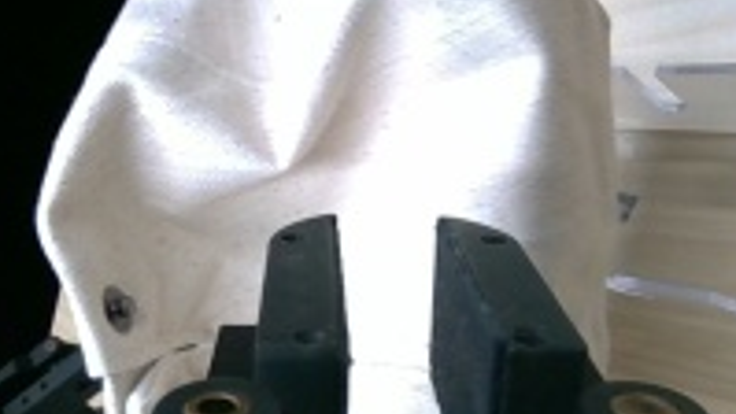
What distance separates the spot at (637, 75) from the camera?
a. 32.5 cm
b. 62.2 cm
Answer: a
What is the distance between the camera and the spot at (649, 297)?
a. 59.7 cm
b. 15.5 cm
c. 117.2 cm
d. 30.4 cm
Answer: d
Could you estimate how far the spot at (1, 375) is from the camera?
a. 53.8 cm
b. 140.0 cm
c. 33.3 cm
d. 86.8 cm
Answer: c
distance the spot at (1, 375) and the spot at (637, 75)
a. 29.1 cm
b. 20.6 cm
Answer: a
how far away is the spot at (678, 341) from the camera in this shot
a. 18.0 cm
b. 11.0 cm
c. 6.7 cm
d. 29.4 cm
Answer: d
Is the gap between the camera and the spot at (711, 301) smaller than 40 cm?
a. Yes
b. No
Answer: a
What's the straight distance from the spot at (689, 149) over to the spot at (649, 297)?
a. 8.7 cm
b. 5.6 cm
c. 13.4 cm
Answer: b
Distance of the spot at (615, 101) relative to the spot at (678, 341)?
a. 19.3 cm
b. 9.2 cm
Answer: b
